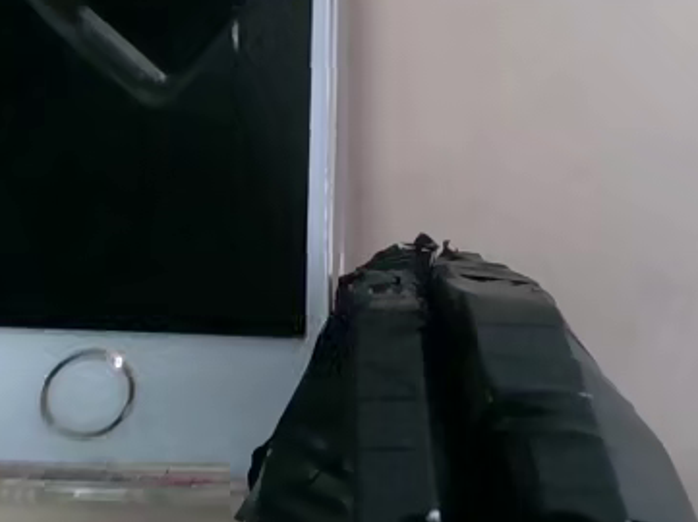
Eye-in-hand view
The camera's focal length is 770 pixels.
Q: Grasp planning: width of the round home button at (x=89, y=387)? [centimetres]
A: 1.1
Q: What's the z-distance of the round home button at (x=89, y=387) from the camera? [centimetres]
A: 9.5
